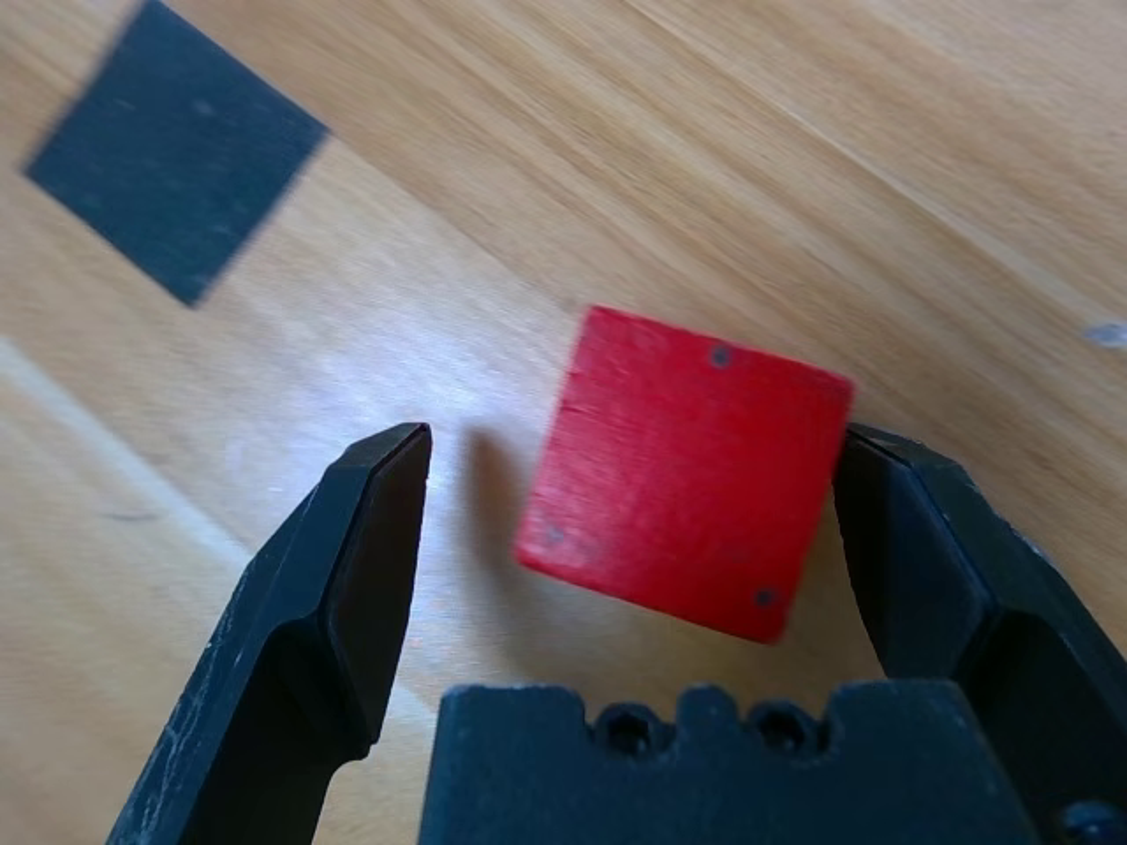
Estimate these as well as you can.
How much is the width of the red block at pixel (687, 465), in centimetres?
4.0
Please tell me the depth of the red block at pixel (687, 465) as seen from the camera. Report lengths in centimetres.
9.9
